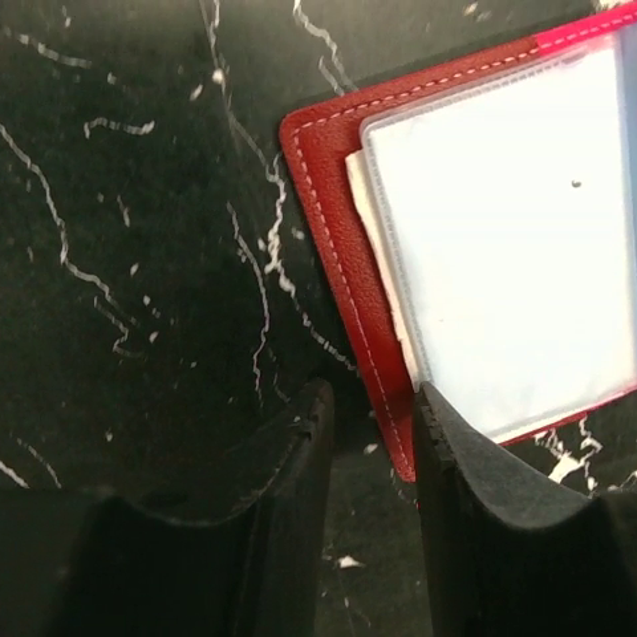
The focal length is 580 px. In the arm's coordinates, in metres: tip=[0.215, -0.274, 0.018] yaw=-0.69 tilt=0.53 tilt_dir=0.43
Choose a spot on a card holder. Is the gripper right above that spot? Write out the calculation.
Card holder: pixel (601, 165)
Spot straight below the gripper: (367, 388)
Gap right in the image: about 0.057 m
Gap up in the image: about 0.056 m
Image right, in the arm's axes = (cos(yaw), sin(yaw)) = (cos(-0.69), sin(-0.69)) = (0.771, -0.637)
Image up, in the arm's axes = (-sin(yaw), cos(yaw)) = (0.637, 0.771)
Move = gap right * image right + gap up * image up = 0.057 * (0.771, -0.637) + 0.056 * (0.637, 0.771) = (0.080, 0.007) m
Goal = tip + move = (0.215, -0.274) + (0.080, 0.007) = (0.295, -0.267) m
Distance to move = sqrt(0.080^2 + 0.007^2) = 0.080 m
Lined up (within 0.02 m)? 0.080 >= 0.02, so no
